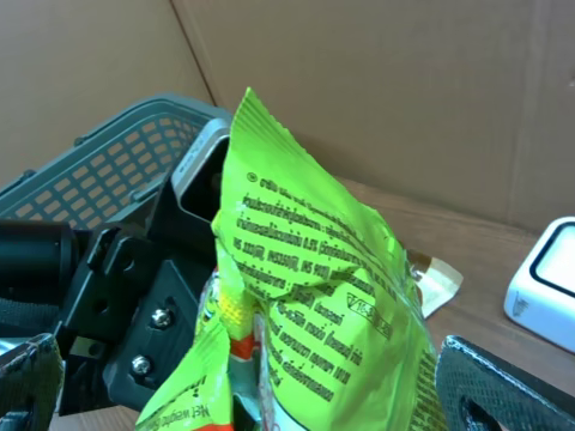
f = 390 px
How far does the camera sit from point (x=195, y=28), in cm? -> 85.7 centimetres
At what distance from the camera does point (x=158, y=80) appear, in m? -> 0.939 metres
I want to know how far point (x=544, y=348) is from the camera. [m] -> 0.472 metres
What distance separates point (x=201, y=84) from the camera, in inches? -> 40.2 inches
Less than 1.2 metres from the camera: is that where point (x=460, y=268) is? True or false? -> True
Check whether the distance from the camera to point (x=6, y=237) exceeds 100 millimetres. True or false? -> True
